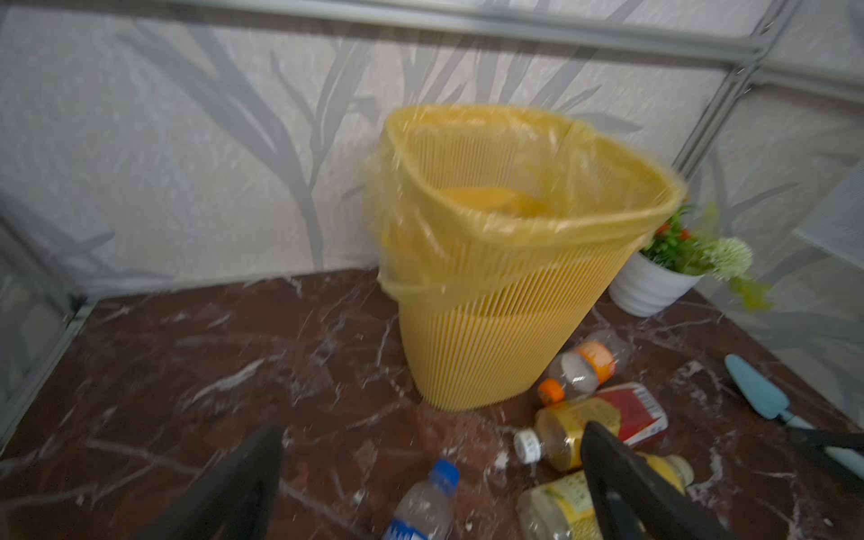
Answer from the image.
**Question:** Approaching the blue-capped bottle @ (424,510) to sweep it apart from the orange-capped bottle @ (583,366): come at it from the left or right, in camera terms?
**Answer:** right

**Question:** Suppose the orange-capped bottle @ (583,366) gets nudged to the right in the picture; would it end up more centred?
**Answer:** no

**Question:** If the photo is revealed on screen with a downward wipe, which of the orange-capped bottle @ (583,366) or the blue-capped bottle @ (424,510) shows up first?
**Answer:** the orange-capped bottle

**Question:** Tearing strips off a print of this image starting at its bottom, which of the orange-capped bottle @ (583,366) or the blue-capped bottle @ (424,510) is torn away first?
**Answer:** the blue-capped bottle

